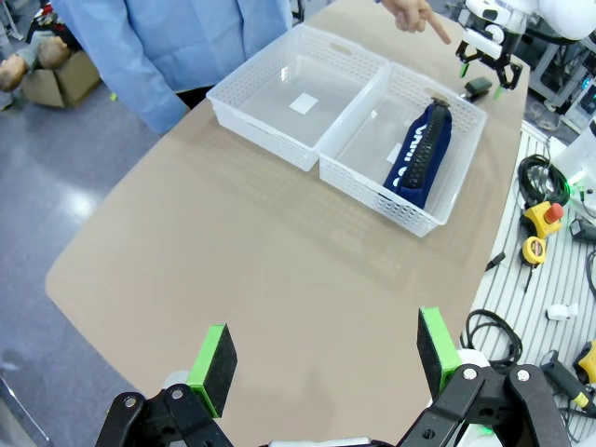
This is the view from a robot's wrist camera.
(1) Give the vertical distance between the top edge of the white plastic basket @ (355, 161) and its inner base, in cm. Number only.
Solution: 7.1
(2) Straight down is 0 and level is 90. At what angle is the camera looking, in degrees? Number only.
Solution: 26
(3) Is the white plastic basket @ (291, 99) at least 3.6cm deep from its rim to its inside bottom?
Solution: Yes.
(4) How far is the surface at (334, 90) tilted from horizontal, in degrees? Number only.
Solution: 1
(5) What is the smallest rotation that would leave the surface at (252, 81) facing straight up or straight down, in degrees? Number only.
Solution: 77
